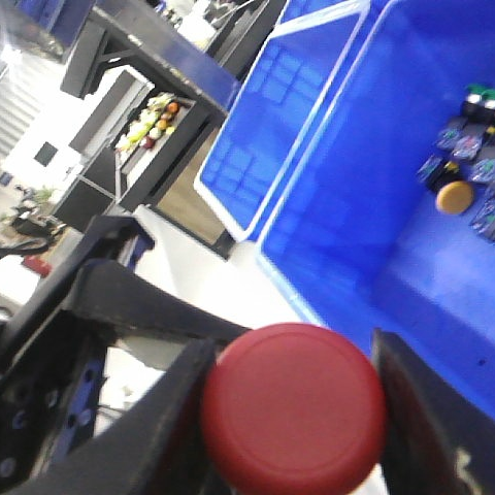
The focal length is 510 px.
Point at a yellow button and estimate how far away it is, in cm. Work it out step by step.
Position in the image: (455, 198)
Edge pixels: (436, 197), (472, 197)
Span in the image = 472 - 436 = 36 px
True span ~ 3.8 cm
Distance = focal length * true span / span in the image = 510 * 3.8 / 36 = 53.8 cm
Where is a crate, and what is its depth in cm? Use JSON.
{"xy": [361, 252], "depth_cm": 61.2}
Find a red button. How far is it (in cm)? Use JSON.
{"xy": [294, 401], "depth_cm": 10.2}
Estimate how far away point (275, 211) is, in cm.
56.5
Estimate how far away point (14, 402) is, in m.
0.15
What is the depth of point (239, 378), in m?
0.10
